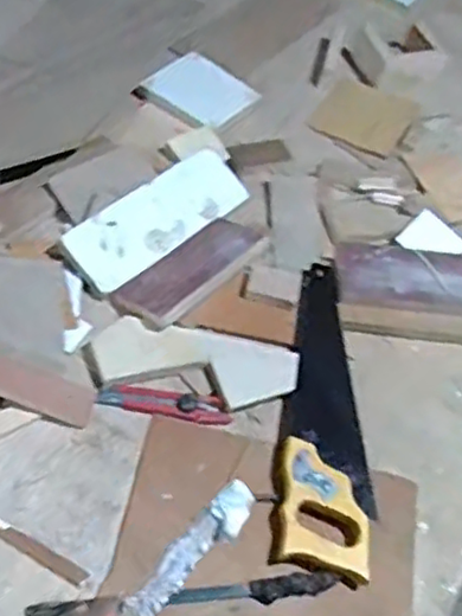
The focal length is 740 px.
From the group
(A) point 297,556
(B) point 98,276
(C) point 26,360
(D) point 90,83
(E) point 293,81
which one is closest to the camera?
(A) point 297,556

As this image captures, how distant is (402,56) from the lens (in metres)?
1.30

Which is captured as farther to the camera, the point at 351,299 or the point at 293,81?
the point at 293,81

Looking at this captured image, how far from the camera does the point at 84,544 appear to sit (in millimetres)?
744

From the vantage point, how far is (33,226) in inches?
37.93

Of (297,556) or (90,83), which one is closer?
(297,556)

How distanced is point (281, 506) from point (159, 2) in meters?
0.87

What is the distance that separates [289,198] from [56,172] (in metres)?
0.33

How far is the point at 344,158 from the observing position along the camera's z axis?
3.817 feet

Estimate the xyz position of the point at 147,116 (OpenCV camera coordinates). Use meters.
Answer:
(-0.124, -0.282, 1.112)

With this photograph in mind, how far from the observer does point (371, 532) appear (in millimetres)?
796

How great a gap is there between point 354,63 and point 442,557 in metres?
0.82

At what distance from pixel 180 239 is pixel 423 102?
20.60 inches

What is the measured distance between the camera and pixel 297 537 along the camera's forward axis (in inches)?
29.86

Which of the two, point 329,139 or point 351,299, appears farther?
point 329,139

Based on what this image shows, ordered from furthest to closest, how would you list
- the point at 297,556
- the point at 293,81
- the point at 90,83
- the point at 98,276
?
the point at 293,81 > the point at 90,83 > the point at 98,276 > the point at 297,556

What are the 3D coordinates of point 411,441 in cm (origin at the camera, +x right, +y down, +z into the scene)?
(21.4, 15.9, 88.9)

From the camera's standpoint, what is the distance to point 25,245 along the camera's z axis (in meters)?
0.94

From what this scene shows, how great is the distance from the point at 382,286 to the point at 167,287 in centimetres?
28.1

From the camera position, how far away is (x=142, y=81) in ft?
3.76

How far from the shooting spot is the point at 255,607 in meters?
0.73

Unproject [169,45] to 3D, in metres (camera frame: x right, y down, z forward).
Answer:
(-0.102, -0.430, 1.248)

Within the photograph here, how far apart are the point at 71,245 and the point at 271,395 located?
0.31 m
